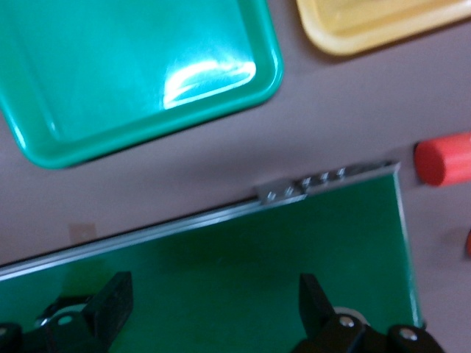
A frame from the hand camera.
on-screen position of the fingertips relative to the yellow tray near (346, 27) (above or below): below
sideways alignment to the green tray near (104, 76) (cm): 11.6 to the left
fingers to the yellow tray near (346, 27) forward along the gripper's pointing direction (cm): 11.8
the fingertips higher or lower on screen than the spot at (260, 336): higher
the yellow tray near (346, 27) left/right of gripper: right
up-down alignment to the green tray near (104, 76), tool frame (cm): 14.3 up
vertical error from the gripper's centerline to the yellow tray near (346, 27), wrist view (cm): 18.6 up
